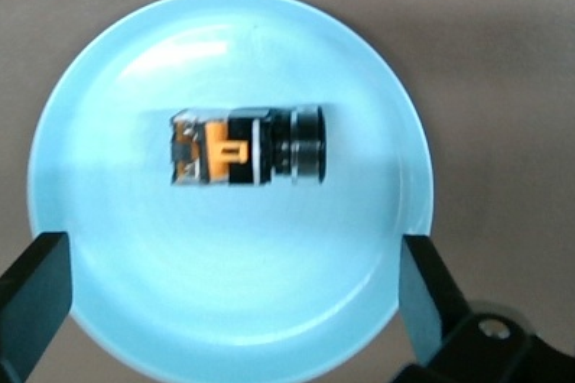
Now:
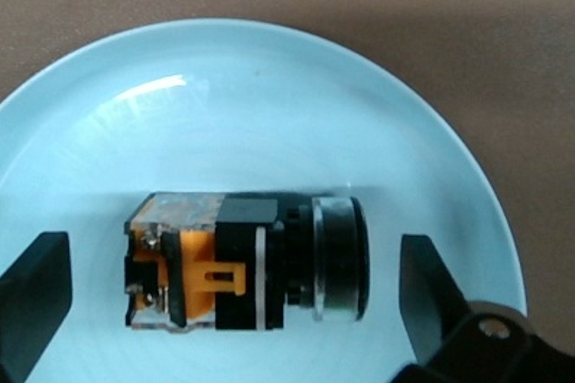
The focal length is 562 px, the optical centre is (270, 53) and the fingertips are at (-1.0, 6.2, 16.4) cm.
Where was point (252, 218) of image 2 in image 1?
[251, 115]
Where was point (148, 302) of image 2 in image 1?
[185, 169]
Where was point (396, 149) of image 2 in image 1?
[350, 78]
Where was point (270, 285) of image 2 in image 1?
[263, 156]
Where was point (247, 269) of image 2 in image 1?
[248, 145]
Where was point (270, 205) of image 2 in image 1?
[264, 111]
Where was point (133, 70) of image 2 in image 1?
[171, 25]
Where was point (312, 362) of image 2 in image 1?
[289, 206]
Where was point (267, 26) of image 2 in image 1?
out of view
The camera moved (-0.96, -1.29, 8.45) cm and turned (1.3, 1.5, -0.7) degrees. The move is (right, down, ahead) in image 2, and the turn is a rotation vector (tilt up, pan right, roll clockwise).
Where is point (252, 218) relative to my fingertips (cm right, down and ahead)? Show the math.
Match in image 1: (251, 115)
Lens distortion: small
Without the rotation = (251, 115) rotated by (-1.3, -1.5, 0.7) degrees = (235, 128)
Shift in y = 128 - 218 = -90 px
Pixels from centre = 128 - 53 = 75 px
Depth = (focal length * move down - pixels from centre * move ahead) / shift = (562 * (-1.29) - 75 * 8.45) / (-90) = (-724.98 - 633.75) / (-90) = -1358.73 / (-90) = 15.1 cm
Right of the camera = (x - centre x) * depth / focal length = (252 - 270) * 15.1 / 562 = -0.5 cm
Down from the camera = (y - centre y) * depth / focal length = (218 - 53) * 15.1 / 562 = 4.4 cm
From the fingertips = (right, down, depth) - fingertips = (-0.5, 4.4, 15.1) - (-1.0, 6.2, 16.4) = (0.5, -1.8, -1.3) cm
Between the fingers? no
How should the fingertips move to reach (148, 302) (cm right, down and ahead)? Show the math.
Match in image 1: (185, 169)
Lens distortion: small
Without the rotation = (185, 169) rotated by (-1.3, -1.5, 0.7) degrees = (168, 182)
Shift in y = 182 - 302 = -120 px
Pixels from centre = 182 - 53 = 129 px
Depth = (focal length * move down - pixels from centre * move ahead) / shift = (562 * (-1.29) - 129 * 8.45) / (-120) = (-724.98 - 1090.05) / (-120) = -1815.03 / (-120) = 15.1 cm
Right of the camera = (x - centre x) * depth / focal length = (148 - 270) * 15.1 / 562 = -3.3 cm
Down from the camera = (y - centre y) * depth / focal length = (302 - 53) * 15.1 / 562 = 6.7 cm
From the fingertips = (right, down, depth) - fingertips = (-3.3, 6.7, 15.1) - (-1.0, 6.2, 16.4) = (-2.3, 0.5, -1.3) cm
Between the fingers? maybe
